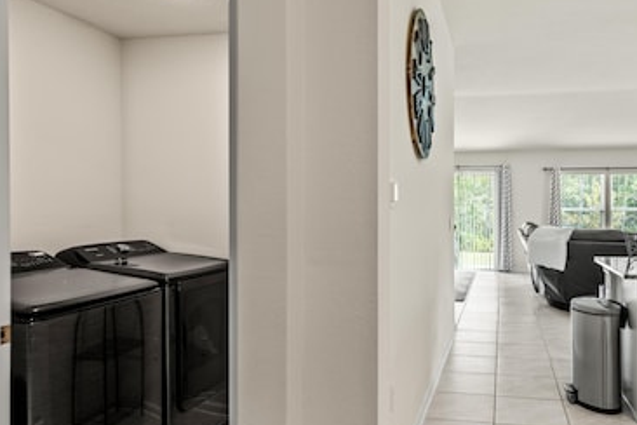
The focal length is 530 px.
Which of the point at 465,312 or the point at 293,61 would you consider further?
the point at 465,312

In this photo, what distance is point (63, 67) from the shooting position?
324 centimetres

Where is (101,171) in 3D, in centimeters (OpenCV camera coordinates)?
(-127, -25, 348)

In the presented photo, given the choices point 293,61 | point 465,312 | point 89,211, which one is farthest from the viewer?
point 465,312

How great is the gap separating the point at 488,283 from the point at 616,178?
3.33 metres

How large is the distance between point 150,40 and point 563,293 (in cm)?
493

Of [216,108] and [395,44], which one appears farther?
[216,108]

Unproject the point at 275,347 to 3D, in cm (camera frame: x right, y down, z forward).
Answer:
(-10, 33, 135)

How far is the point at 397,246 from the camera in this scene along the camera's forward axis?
91.5 inches

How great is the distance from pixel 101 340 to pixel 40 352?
29 centimetres

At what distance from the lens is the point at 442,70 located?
3.83 meters

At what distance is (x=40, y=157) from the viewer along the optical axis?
310 centimetres

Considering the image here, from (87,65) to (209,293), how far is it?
5.14 feet

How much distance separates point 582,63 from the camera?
5.37 m

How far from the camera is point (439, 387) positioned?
360 cm

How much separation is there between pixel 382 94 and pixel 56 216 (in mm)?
2434

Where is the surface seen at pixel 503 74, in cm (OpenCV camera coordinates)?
(217, -162, 592)

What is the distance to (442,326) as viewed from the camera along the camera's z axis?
13.3 feet

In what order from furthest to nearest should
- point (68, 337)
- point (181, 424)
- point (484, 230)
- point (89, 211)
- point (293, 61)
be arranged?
point (484, 230) → point (89, 211) → point (181, 424) → point (68, 337) → point (293, 61)

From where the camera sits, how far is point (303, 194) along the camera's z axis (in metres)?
1.40

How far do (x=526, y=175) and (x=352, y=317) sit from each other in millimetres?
9084

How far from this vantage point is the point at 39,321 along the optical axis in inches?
79.7

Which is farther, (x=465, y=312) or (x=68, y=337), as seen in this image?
(x=465, y=312)
